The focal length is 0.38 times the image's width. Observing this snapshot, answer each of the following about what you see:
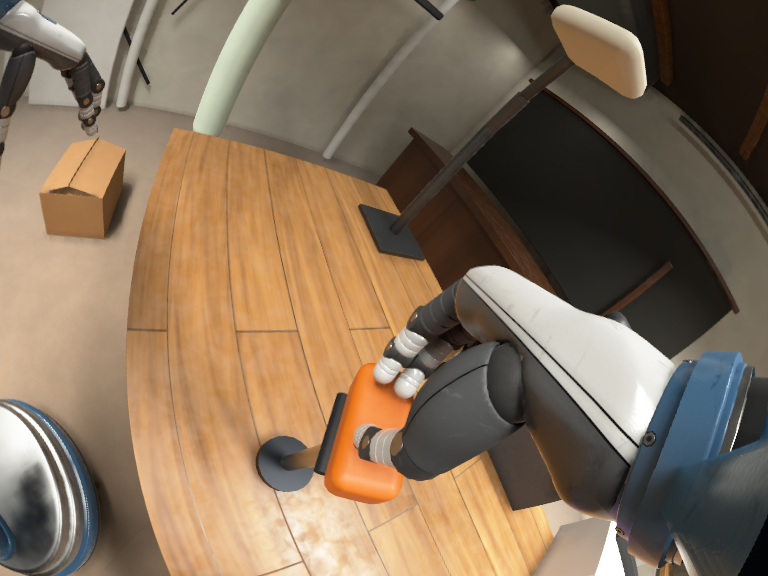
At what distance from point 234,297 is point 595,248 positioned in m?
2.644

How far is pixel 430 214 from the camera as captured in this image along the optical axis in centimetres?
228.5

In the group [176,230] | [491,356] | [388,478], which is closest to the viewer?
[491,356]

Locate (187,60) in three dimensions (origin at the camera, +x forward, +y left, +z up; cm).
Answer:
(149.5, 164.7, 190.7)

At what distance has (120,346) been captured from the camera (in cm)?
83.7

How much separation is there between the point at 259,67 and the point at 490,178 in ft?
8.415

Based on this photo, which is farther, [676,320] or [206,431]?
[676,320]

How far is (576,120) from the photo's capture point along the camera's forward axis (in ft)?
6.856

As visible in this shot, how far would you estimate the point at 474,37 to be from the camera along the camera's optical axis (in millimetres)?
2169

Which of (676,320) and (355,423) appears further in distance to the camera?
(676,320)

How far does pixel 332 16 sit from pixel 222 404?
282.9cm

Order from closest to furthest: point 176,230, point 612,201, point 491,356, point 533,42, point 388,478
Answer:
point 491,356, point 388,478, point 176,230, point 612,201, point 533,42

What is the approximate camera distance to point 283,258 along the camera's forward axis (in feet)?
2.313

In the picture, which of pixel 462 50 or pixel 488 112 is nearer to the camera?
pixel 462 50

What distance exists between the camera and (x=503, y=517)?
59.4 centimetres

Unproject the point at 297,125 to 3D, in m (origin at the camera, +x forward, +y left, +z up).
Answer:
(2.554, 0.882, 1.658)

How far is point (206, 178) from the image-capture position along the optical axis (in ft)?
2.240

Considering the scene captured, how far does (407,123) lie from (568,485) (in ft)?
11.637

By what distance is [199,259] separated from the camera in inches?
21.38

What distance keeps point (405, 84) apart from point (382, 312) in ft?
9.229

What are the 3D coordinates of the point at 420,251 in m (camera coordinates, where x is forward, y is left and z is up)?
(1.149, -0.146, 0.146)

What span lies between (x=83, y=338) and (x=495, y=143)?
3.706 metres

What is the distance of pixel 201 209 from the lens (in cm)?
61.7
